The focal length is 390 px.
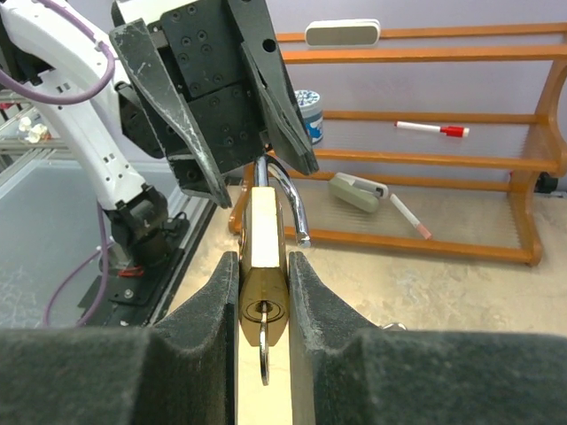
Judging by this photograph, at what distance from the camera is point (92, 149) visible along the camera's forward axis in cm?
51.1

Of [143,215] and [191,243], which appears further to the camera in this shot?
[191,243]

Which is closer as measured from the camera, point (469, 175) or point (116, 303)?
point (116, 303)

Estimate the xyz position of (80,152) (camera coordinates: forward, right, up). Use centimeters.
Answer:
(50.9, -27.5, 8.1)

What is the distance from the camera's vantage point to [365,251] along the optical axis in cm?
64.7

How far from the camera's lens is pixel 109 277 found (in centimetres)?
63.8

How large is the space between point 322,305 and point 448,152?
1.991 feet

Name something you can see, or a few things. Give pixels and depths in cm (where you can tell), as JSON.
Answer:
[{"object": "key", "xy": [263, 350]}, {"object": "padlock", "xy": [263, 266], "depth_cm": 11.5}]

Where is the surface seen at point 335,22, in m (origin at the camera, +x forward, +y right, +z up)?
(0.559, 0.074, 0.274)

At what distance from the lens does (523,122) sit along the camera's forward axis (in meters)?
0.612

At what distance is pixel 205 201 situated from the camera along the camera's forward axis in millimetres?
789

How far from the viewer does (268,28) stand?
214 mm

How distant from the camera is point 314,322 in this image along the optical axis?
7.9 cm

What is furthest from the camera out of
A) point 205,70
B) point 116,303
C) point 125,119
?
point 116,303

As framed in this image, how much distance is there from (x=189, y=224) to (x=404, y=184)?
42.1 cm

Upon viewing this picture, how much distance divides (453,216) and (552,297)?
0.194 metres

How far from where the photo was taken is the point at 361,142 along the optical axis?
673mm

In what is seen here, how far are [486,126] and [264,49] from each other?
53.0cm
